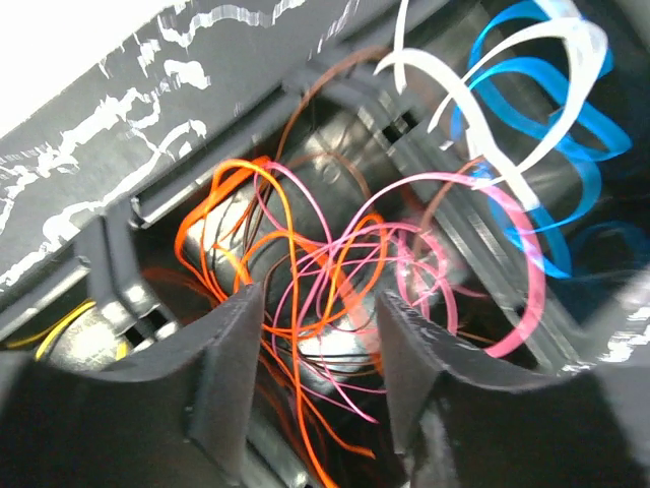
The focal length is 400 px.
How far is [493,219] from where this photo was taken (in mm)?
156

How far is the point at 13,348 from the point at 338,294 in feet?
0.544

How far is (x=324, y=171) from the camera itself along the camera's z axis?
0.225 metres

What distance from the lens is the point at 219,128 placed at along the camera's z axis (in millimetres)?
188

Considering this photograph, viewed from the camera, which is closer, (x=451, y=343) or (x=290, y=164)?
(x=451, y=343)

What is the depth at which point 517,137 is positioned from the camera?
239 millimetres

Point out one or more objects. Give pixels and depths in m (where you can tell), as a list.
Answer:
- tray divider (111, 273): 0.150 m
- blue cable (596, 122)
- orange cable (198, 219)
- white cable (574, 41)
- pink cable (530, 291)
- yellow cable (58, 327)

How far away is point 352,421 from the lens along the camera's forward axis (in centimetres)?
22.3

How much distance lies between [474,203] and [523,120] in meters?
0.120

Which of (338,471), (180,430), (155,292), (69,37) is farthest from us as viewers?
(69,37)

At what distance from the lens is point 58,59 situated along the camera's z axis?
21.0 cm

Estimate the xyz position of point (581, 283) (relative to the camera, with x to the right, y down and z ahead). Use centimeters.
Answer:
(12.0, 1.7, 18.4)

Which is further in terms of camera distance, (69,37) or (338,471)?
(69,37)

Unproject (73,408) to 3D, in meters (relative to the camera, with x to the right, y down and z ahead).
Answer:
(-0.032, 0.020, 0.049)

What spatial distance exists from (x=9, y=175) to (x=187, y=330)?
18.5cm

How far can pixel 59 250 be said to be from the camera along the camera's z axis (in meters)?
0.179

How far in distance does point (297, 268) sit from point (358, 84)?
10.5 centimetres

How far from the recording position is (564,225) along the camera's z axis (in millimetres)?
245
